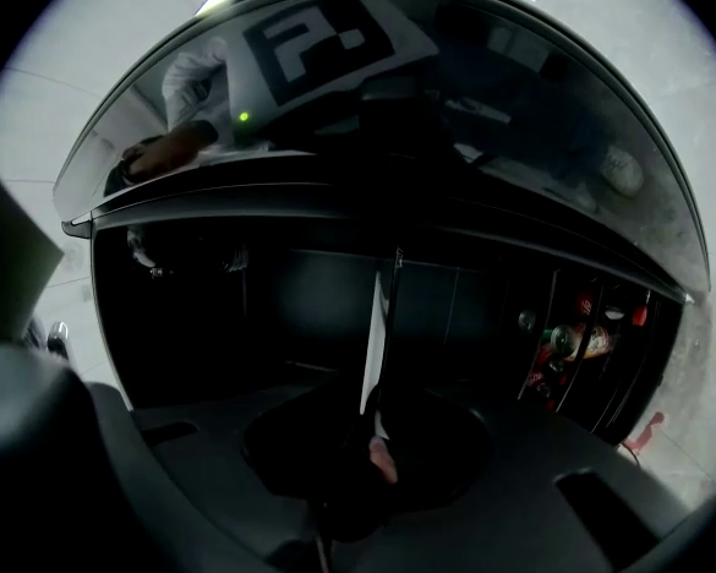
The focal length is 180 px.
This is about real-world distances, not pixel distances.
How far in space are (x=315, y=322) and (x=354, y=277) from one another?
0.420 ft

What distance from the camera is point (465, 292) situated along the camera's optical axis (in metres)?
0.347

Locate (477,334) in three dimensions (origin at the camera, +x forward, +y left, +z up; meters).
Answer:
(0.361, -0.265, -0.109)

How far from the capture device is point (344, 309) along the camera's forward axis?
0.372 metres

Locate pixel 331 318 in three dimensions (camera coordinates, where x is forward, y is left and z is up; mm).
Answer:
(379, 56, -67)

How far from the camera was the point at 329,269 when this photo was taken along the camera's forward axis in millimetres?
361

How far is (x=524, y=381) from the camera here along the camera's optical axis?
0.261 meters

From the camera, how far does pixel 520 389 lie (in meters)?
0.265

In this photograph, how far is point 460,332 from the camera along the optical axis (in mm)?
364

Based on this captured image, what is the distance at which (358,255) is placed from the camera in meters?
0.350

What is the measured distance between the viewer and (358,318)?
1.224 feet

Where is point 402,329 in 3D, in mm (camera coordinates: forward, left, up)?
(373, -91, -90)

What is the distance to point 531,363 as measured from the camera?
250mm
